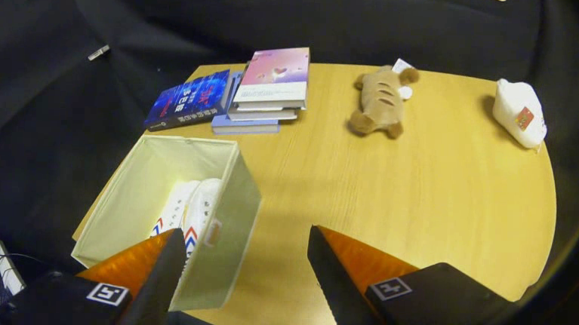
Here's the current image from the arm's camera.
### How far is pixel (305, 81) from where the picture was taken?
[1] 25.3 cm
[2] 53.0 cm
[2]

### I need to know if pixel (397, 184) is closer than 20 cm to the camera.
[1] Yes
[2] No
[2]

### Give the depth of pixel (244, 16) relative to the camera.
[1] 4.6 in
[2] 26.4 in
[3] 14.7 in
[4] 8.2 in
[2]

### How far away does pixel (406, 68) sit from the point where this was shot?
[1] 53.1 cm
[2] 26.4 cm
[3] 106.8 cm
[1]

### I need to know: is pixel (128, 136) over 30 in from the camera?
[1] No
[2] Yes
[2]

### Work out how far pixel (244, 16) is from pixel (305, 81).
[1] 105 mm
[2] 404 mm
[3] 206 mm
[2]

